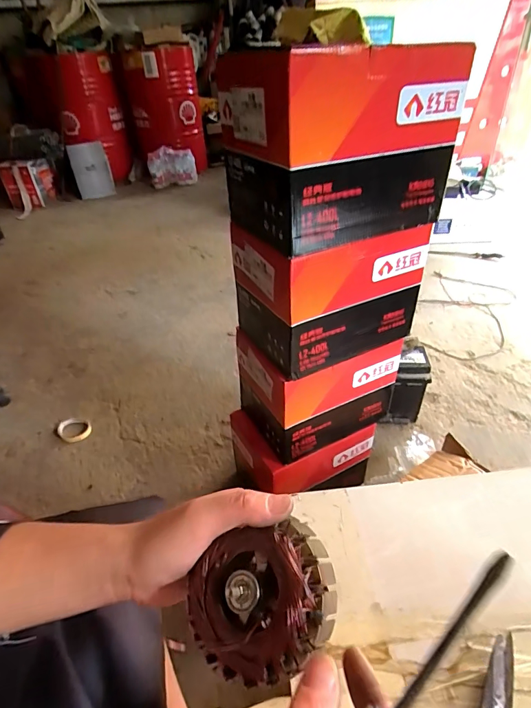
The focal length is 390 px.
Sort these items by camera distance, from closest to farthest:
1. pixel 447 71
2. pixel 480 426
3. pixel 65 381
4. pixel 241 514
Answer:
pixel 241 514 < pixel 447 71 < pixel 480 426 < pixel 65 381

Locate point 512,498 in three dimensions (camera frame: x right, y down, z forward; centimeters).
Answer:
(23.9, 14.1, 38.2)

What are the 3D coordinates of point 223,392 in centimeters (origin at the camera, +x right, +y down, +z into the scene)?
(-12.6, 11.8, 119.2)

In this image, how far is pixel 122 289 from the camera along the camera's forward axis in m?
1.78

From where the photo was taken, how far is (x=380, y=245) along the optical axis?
53.9 cm

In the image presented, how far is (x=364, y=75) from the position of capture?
0.38 meters

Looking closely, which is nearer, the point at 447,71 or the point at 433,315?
the point at 447,71

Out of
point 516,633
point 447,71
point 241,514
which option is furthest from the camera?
point 447,71

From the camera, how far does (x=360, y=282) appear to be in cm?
56.6

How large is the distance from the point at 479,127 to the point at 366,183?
7.810 ft

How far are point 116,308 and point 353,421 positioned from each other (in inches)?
48.58

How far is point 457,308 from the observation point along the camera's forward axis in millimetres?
1438

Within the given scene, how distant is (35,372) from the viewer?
54.37 inches

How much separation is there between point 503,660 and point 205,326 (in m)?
1.35

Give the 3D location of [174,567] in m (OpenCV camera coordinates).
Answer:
(-0.055, 0.130, 0.239)

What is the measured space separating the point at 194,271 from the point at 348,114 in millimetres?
1547

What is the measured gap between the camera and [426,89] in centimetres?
42.7

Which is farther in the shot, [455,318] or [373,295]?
[455,318]

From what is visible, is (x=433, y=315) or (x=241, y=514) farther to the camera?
(x=433, y=315)

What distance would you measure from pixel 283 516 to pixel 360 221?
0.39 meters

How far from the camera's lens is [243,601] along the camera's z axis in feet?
0.72

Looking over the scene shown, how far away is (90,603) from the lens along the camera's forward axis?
0.871ft

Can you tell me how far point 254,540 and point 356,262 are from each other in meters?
0.41
